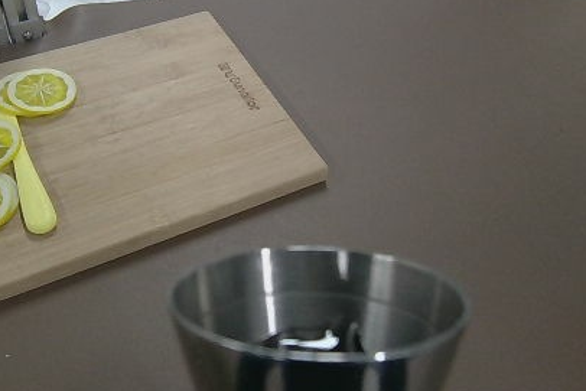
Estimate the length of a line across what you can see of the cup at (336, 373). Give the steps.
True span ≈ 9.8 cm
Opposite edges: (191, 373), (445, 373)
Span in pixels = 445 - 191 = 254 px
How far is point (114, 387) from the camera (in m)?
0.429
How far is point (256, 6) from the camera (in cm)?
71.8
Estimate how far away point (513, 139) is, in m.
0.597
